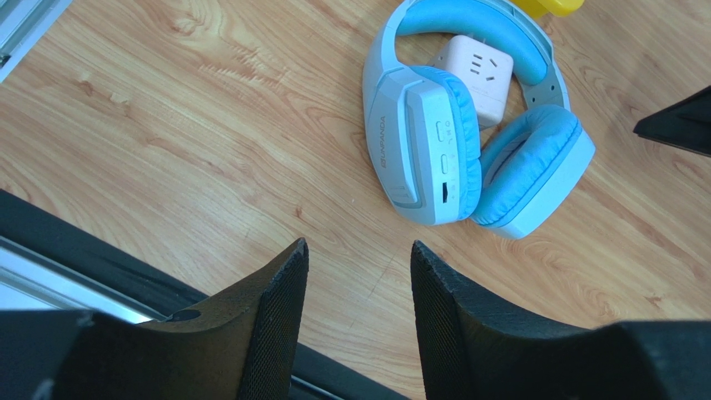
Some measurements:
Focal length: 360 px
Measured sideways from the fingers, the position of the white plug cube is 88 mm right.
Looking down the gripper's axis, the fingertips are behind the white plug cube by 176 mm.
